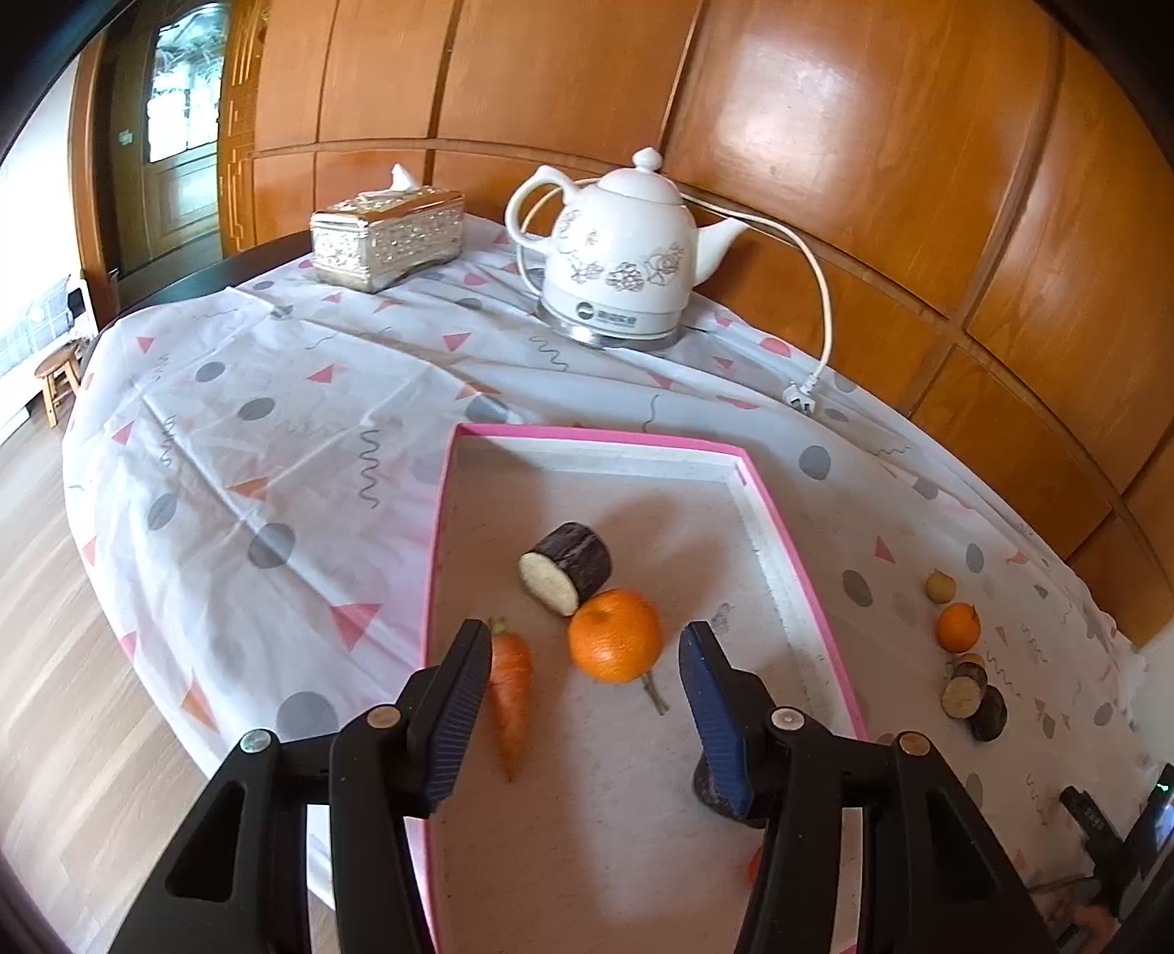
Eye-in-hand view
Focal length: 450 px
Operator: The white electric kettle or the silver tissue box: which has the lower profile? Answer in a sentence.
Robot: The silver tissue box is less tall.
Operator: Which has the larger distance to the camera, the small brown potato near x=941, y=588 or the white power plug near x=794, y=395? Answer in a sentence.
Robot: It's the white power plug.
